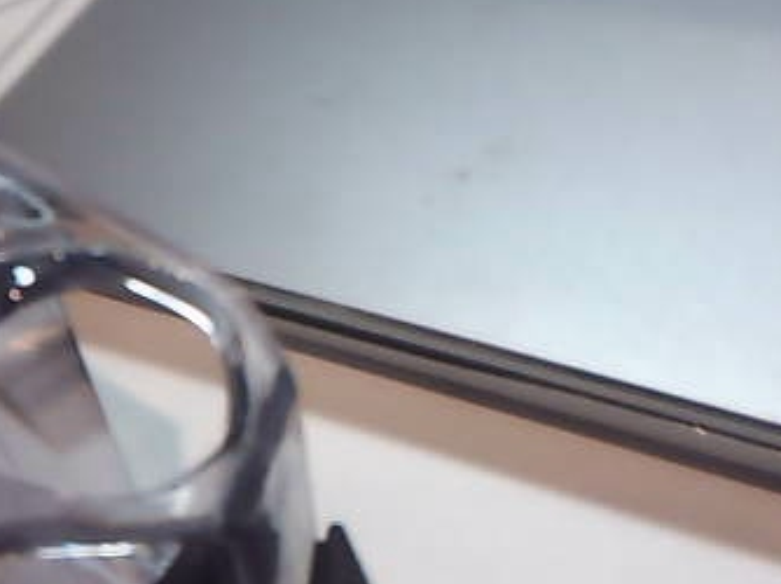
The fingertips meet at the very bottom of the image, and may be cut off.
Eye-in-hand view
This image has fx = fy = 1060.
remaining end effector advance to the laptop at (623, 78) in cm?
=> 12.5
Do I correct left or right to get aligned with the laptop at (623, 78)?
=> right
